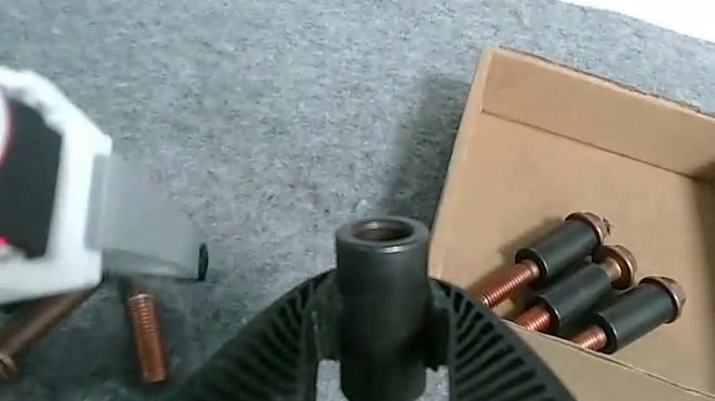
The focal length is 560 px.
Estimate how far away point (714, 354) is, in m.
0.236
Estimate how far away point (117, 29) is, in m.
0.294
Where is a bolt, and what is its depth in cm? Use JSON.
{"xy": [582, 232], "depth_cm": 24.4}
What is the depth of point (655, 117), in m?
0.293
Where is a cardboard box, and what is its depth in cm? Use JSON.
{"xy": [690, 187], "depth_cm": 30.6}
